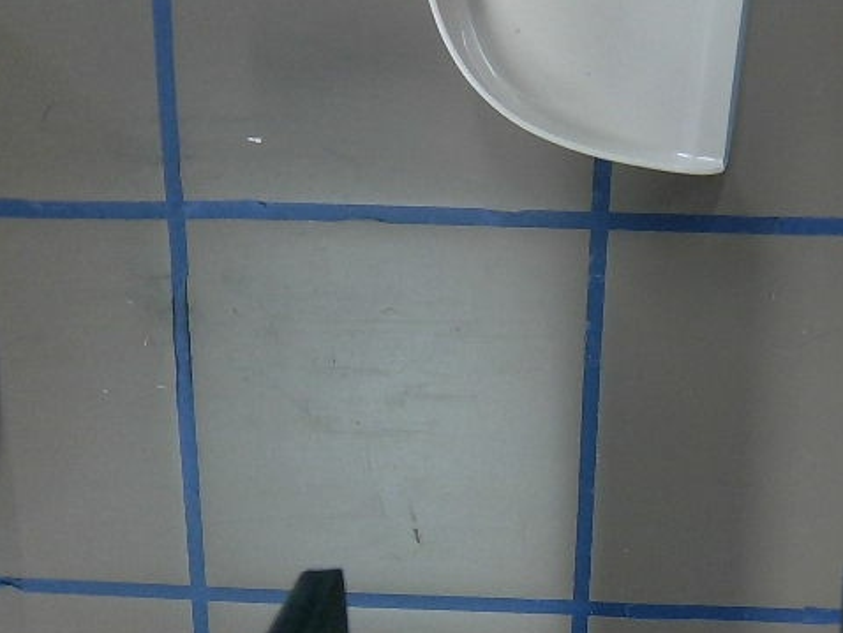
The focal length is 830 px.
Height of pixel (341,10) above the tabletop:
0.000 metres.
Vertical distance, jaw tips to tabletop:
0.320 metres.
